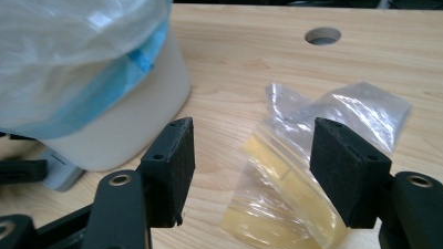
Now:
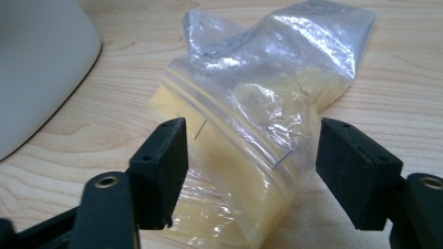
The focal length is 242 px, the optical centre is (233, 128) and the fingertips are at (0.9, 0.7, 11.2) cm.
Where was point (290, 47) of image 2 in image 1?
[346, 121]
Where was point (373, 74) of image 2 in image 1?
[406, 151]
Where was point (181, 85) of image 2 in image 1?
[268, 139]
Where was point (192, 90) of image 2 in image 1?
[278, 145]
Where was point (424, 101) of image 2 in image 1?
out of view
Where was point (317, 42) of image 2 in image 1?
[365, 120]
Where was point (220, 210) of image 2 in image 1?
[298, 230]
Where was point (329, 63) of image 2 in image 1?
[374, 138]
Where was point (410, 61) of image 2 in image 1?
[435, 145]
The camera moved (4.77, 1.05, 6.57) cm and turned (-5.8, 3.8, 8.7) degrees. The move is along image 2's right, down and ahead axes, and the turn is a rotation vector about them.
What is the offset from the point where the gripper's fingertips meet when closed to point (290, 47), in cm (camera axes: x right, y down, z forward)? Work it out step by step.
Same point in image 1: (346, 121)
Lens distortion: small
Corrected for the turn = (346, 121) rotated by (5.8, -3.8, -8.7) degrees = (324, 81)
Parallax in x = 324 - 290 = 34 px
Pixels from centre = 324 - 233 = 91 px
Depth = (focal length * move right - pixels from centre * move ahead) / parallax = (242 * 4.77 - 91 * 6.57) / 34 = (1154.34 - 597.87) / 34 = 556.47 / 34 = 16.4 cm
Right of the camera = (x - centre x) * depth / focal length = (290 - 233) * 16.4 / 242 = 3.9 cm
Down from the camera = (y - centre y) * depth / focal length = (47 - 128) * 16.4 / 242 = -5.5 cm
From the fingertips = (right, down, depth) - fingertips = (3.9, -5.5, 16.4) - (0.9, 0.7, 11.2) = (3.0, -6.2, 5.2) cm
Is that point where the fingertips would close? no
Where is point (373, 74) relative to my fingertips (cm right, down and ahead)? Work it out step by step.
Same point in image 1: (406, 151)
Lens distortion: small
Corrected for the turn = (406, 151) rotated by (5.8, -3.8, -8.7) degrees = (383, 102)
Parallax in y = 102 - 74 = 28 px
Pixels from centre = 102 - 128 = -26 px
Depth = (focal length * move down - pixels from centre * move ahead) / parallax = (242 * 1.05 - (-26) * 6.57) / 28 = (254.1 - (-170.82)) / 28 = 424.92 / 28 = 15.2 cm
Right of the camera = (x - centre x) * depth / focal length = (373 - 233) * 15.2 / 242 = 8.8 cm
Down from the camera = (y - centre y) * depth / focal length = (74 - 128) * 15.2 / 242 = -3.4 cm
From the fingertips = (right, down, depth) - fingertips = (8.8, -3.4, 15.2) - (0.9, 0.7, 11.2) = (7.9, -4.1, 4.0) cm
Is that point where the fingertips would close? no
